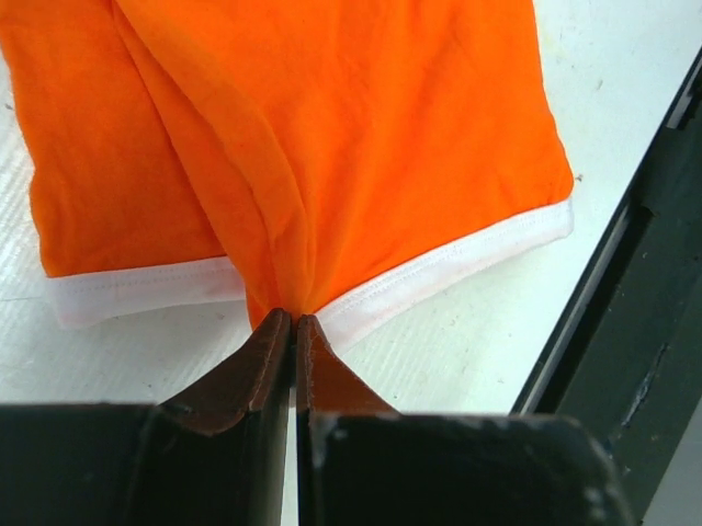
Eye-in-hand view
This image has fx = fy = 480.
Estimate, in the real 3D scene, the distance from the point at [80, 209] to the point at [63, 486].
142 millimeters
Let me know how far beyond the point at [63, 486] the point at [348, 341] sits along the viewing direction.
148 millimeters
In terms of depth, which comes first from the camera: the point at [700, 191] or the point at [180, 347]?
The point at [180, 347]
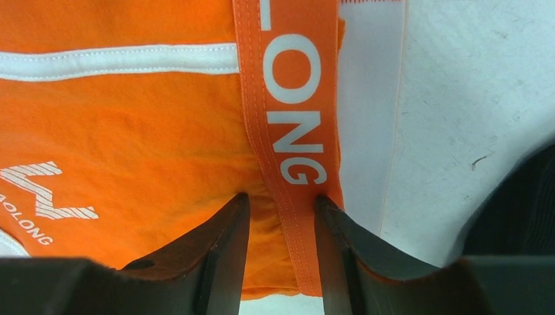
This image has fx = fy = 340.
Estimate, in the real 3D scene, the distance from the point at [409, 162] to the point at [298, 241].
62 millimeters
Let me know how far beyond the point at [284, 26] the point at [409, 162] sits along the viewing direction.
34 millimeters
In terms of depth, which comes first from the camera: the point at [89, 104] or the point at [298, 241]?
The point at [89, 104]
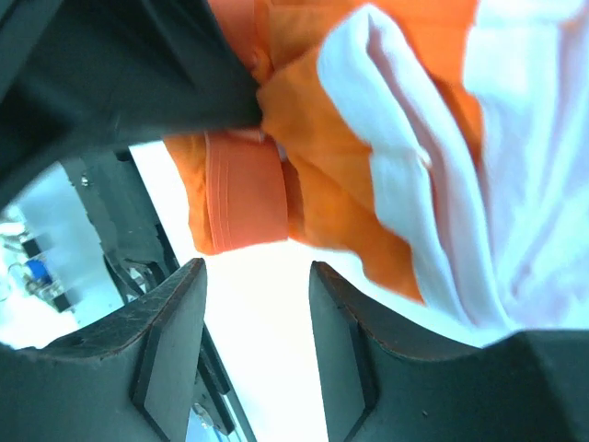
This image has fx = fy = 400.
Estimate, in the real 3D scene, the distance from the point at [290, 309] to the point at [169, 378].
145 millimeters
Let me know how far beyond the point at [127, 321] the point at [311, 181] sits along the viewing direction.
56 millimeters
In terms of depth, which comes first from the camera: the point at [169, 378] or the point at [245, 29]?
The point at [169, 378]
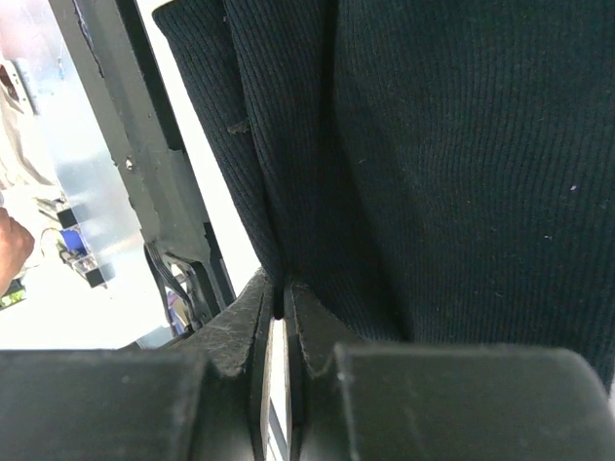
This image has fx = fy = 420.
Estimate, in the real 3D scene, the distance from the point at [38, 15] to the point at [262, 323].
441 millimeters
Let me know how far beyond the point at [262, 323] the point at [340, 39] sits along the viewing direction.
24 millimeters
In terms of depth, which comes first from the camera: the point at [608, 364] or the point at [212, 408]?
The point at [212, 408]
